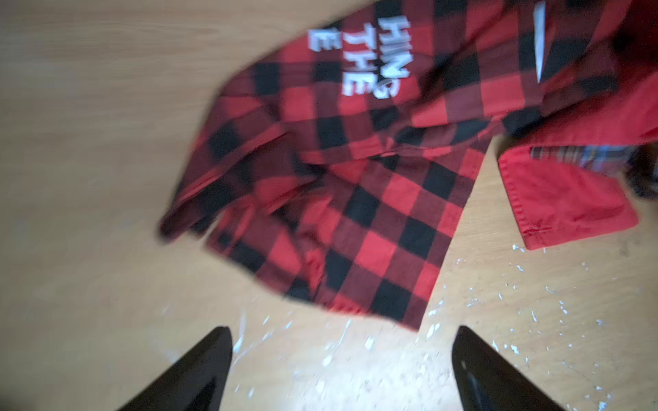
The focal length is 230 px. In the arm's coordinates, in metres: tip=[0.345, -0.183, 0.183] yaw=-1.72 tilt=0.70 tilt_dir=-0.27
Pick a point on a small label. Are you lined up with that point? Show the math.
Small label: at (539, 39)
Going straight down, the gripper lands at: (315, 291)
Offset right in the picture ≈ 0.227 m
Offset up in the picture ≈ 0.243 m
Picture right, in the arm's axes = (cos(yaw), sin(yaw)) = (cos(-1.72), sin(-1.72)) = (-0.149, -0.989)
Picture up, in the arm's axes = (-sin(yaw), cos(yaw)) = (0.989, -0.149)
Move = offset right × picture right + offset up × picture up = 0.227 × (-0.149, -0.989) + 0.243 × (0.989, -0.149) = (0.207, -0.261) m
Goal = tip + move = (0.345, -0.183) + (0.207, -0.261) = (0.552, -0.444) m
Length of the move = √(0.207² + (-0.261)²) = 0.333 m
Lined up (within 0.02 m)? 0.333 ≥ 0.02, so no
